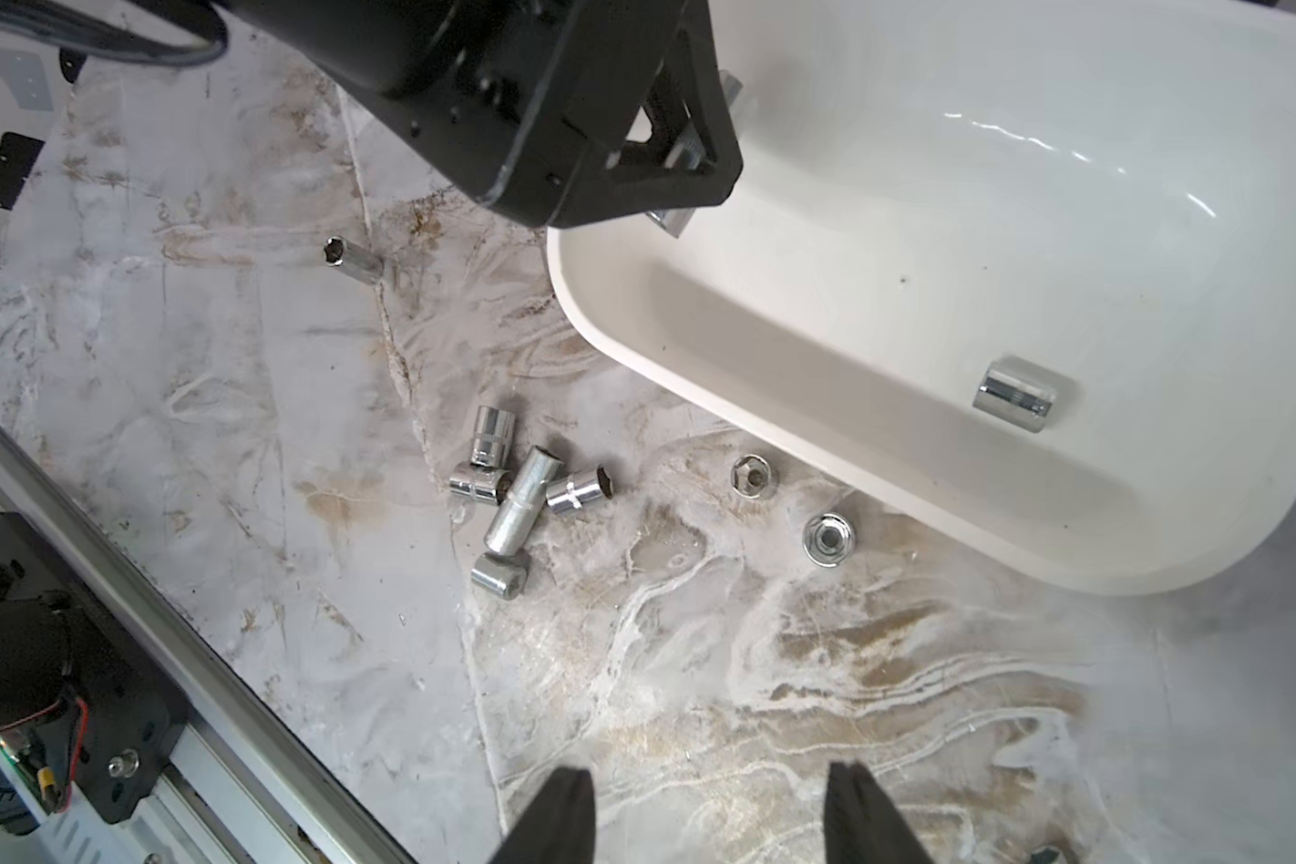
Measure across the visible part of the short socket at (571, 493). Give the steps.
Actual size ≈ 3.0 cm
Opposite edges: (547, 503), (609, 478)
Apparent size = sqrt((609 - 547)^2 + (503 - 478)^2) = 67 px
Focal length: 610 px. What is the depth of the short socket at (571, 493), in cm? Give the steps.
Depth = focal length * actual size / apparent size = 610 * 3.0 / 67 = 27.3 cm
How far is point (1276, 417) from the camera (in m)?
0.171
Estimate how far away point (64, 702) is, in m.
0.339
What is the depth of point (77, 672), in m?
0.342
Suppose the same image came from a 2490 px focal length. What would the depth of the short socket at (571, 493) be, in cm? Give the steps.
Depth = focal length * actual size / apparent size = 2490 * 3.0 / 67 = 111.5 cm
